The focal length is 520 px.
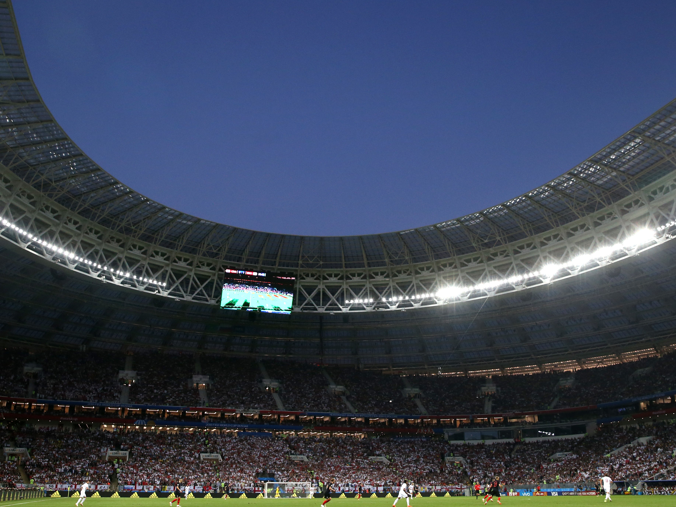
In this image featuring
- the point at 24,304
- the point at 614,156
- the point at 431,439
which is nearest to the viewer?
the point at 614,156

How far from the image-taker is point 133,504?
101 feet

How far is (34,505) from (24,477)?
65.8 ft

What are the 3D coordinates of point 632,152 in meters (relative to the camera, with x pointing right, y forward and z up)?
(18.96, 32.57, 6.51)

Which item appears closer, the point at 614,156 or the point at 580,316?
the point at 614,156

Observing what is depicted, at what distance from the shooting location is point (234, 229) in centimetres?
4560

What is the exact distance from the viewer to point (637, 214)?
113ft

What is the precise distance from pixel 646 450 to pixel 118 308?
53.2 m

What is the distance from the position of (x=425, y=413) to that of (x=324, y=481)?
16.5 metres

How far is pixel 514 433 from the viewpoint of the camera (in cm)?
6214

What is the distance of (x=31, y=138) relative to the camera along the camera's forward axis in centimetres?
3266

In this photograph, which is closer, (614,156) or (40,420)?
(614,156)

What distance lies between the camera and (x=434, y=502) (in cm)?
3347

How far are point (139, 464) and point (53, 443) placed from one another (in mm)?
8611

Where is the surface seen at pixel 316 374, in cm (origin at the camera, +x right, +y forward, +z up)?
(-272, 6630, -1532)

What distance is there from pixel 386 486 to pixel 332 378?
1828cm

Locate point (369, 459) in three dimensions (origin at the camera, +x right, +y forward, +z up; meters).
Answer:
(3.47, 56.96, -22.27)

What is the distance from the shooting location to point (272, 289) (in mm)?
46303

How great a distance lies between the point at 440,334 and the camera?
2431 inches

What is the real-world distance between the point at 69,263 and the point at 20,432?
79.4ft

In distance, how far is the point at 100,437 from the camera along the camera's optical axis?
53004mm

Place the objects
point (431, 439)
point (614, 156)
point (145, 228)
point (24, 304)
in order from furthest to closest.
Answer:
point (431, 439)
point (24, 304)
point (145, 228)
point (614, 156)

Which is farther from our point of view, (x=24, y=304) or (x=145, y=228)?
(x=24, y=304)
